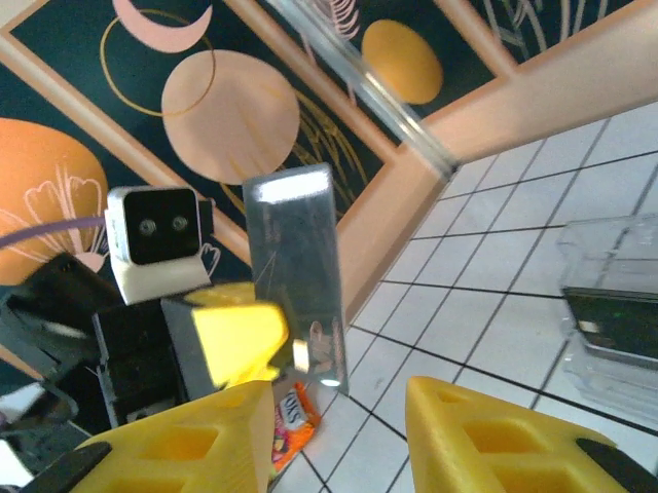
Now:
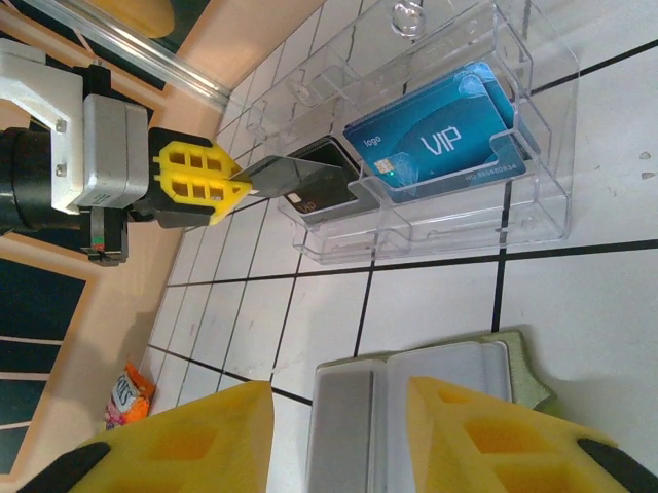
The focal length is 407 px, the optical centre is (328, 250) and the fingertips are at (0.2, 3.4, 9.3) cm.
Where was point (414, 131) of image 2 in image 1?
out of view
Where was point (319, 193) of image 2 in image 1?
[631, 339]
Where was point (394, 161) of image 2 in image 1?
out of view
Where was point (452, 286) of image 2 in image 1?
out of view
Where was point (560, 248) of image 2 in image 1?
out of view
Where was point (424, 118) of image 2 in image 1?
out of view
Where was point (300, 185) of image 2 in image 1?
[612, 323]
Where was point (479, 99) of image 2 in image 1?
out of view
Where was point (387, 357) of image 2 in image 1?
out of view
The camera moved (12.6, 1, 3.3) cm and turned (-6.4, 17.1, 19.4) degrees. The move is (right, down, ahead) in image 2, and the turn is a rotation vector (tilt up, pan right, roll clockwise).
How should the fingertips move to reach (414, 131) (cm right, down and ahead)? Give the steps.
Match in image 1: out of view, so can't triangulate
Depth ≈ 20.9 cm
Right of the camera = (x - centre x) × depth / focal length = (414 - 328) × 20.9 / 407 = 4.4 cm
Down from the camera = (y - centre y) × depth / focal length = (131 - 250) × 20.9 / 407 = -6.1 cm
From the fingertips = (right, down, depth) - fingertips = (4.4, -6.1, 20.9) - (0.2, 3.4, 9.3) = (4.2, -9.5, 11.6) cm
Between the fingers? no
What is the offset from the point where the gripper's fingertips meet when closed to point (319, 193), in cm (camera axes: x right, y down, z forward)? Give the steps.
Match in image 1: (631, 339)
Lens distortion: small
Corrected for the turn = (631, 339) rotated by (6.4, -17.1, -19.4) degrees = (476, 213)
Parallax in x = 476 - 319 = 157 px
Pixels from centre = 476 - 328 = 148 px
Depth = (focal length × move right - pixels from centre × move ahead) / parallax = (407 × 12.6 - 148 × 3.3) / 157 = (5128.2 - 488.4) / 157 = 4639.8 / 157 = 29.6 cm
Right of the camera = (x - centre x) × depth / focal length = (319 - 328) × 29.6 / 407 = -0.7 cm
Down from the camera = (y - centre y) × depth / focal length = (193 - 250) × 29.6 / 407 = -4.1 cm
From the fingertips = (right, down, depth) - fingertips = (-0.7, -4.1, 29.6) - (0.2, 3.4, 9.3) = (-0.9, -7.5, 20.3) cm
Between the fingers? no
